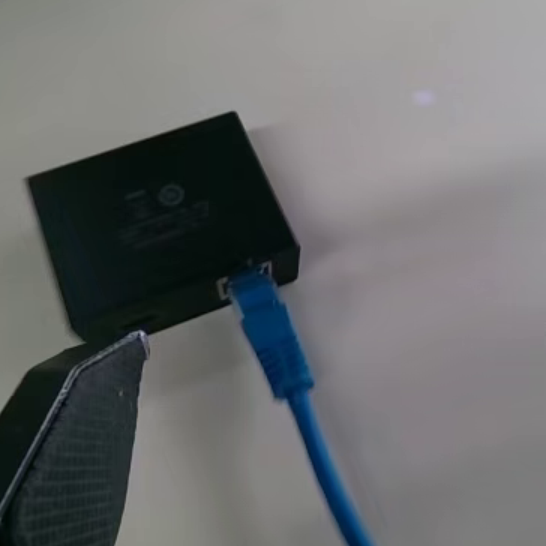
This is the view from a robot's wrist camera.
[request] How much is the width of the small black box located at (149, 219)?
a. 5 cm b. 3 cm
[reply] a
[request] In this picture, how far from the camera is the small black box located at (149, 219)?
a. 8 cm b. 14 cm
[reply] b
